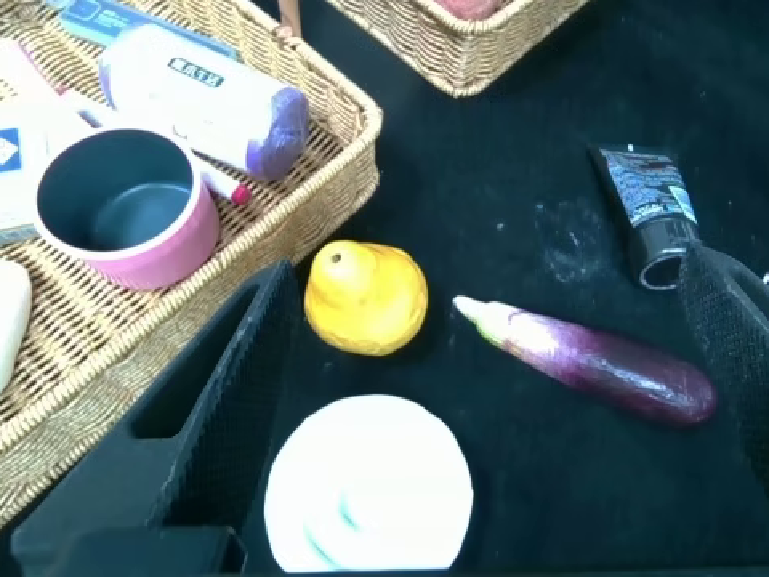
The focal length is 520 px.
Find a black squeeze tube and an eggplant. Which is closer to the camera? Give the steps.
Black squeeze tube: at (643, 183), depth ~ 37.6 cm
Eggplant: at (611, 367), depth ~ 31.1 cm
Depths: 31.1 < 37.6
Closer: eggplant
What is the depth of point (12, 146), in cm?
32.5
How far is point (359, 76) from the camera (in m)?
0.419
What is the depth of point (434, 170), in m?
0.392
